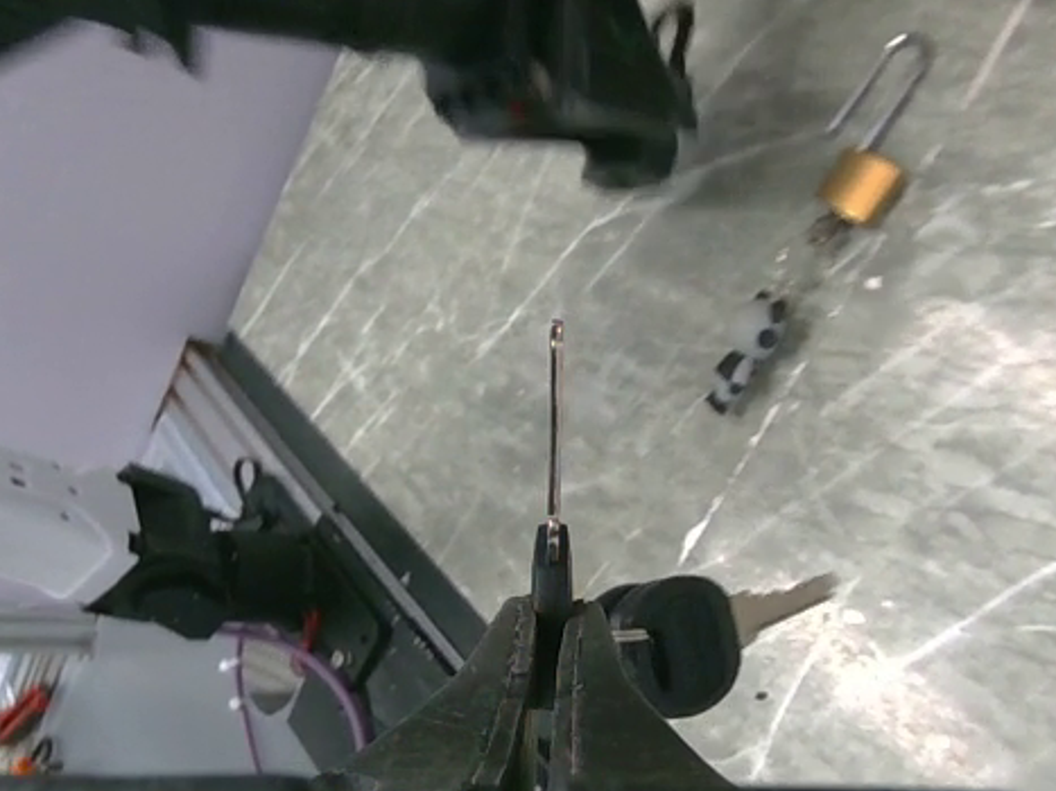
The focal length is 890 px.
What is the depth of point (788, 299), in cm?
40.7
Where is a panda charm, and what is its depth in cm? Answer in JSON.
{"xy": [763, 322], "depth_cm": 38.9}
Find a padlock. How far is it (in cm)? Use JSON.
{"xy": [864, 184], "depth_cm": 37.6}
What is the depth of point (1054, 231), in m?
0.336
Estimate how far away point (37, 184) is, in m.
0.649
